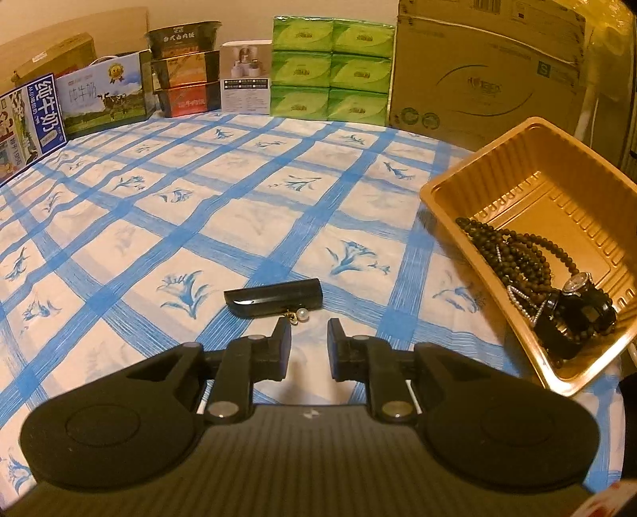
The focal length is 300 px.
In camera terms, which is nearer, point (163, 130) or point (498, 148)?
point (498, 148)

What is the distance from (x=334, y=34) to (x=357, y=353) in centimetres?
63.8

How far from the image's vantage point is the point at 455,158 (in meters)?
0.50

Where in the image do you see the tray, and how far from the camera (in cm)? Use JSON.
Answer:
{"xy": [470, 175], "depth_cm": 30.5}

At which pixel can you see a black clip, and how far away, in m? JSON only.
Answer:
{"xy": [273, 300], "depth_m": 0.219}

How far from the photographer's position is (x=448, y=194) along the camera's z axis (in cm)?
31.5

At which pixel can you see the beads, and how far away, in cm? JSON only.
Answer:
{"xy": [513, 254], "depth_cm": 26.2}

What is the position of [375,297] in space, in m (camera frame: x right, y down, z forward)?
(0.054, 0.038, 0.244)

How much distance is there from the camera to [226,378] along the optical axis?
72mm

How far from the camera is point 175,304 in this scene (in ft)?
0.74

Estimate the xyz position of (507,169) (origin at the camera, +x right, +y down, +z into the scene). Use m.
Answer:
(0.246, -0.103, 0.302)

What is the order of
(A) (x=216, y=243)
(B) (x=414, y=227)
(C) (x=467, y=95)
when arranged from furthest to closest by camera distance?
1. (C) (x=467, y=95)
2. (B) (x=414, y=227)
3. (A) (x=216, y=243)

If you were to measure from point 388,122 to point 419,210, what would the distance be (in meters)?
0.35

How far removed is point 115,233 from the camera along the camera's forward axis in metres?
0.29

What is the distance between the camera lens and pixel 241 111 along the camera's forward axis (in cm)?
64.6

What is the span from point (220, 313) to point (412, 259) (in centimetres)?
18.5

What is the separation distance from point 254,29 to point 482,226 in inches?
51.44

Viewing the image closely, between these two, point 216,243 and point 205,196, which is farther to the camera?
point 205,196

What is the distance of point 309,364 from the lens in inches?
7.66

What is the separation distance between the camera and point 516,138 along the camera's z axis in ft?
0.93
